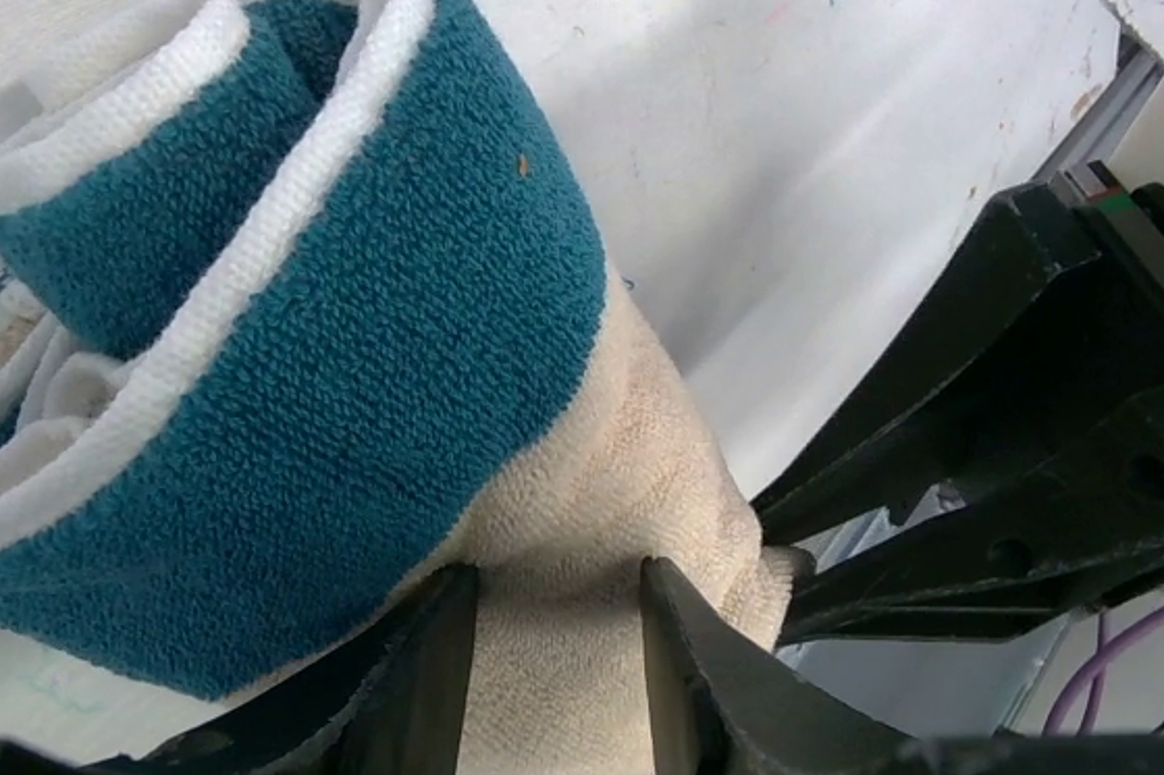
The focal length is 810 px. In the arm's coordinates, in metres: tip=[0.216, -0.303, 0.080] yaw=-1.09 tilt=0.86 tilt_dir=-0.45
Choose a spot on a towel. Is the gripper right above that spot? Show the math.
Towel: at (344, 358)
Going straight down, the gripper lands at: (559, 566)
Offset right in the image: about -0.042 m
Offset up in the image: about 0.050 m
Image right, in the arm's axes = (cos(yaw), sin(yaw)) = (cos(-1.09), sin(-1.09)) = (0.462, -0.887)
Image up, in the arm's axes = (-sin(yaw), cos(yaw)) = (0.887, 0.462)
Move = offset right * image right + offset up * image up = -0.042 * (0.462, -0.887) + 0.050 * (0.887, 0.462) = (0.025, 0.060) m
New position = tip + move = (0.216, -0.303) + (0.025, 0.060) = (0.241, -0.243) m
Length of the move = sqrt(0.025^2 + 0.060^2) = 0.065 m
Lined up (within 0.02 m)? 0.065 >= 0.02, so no
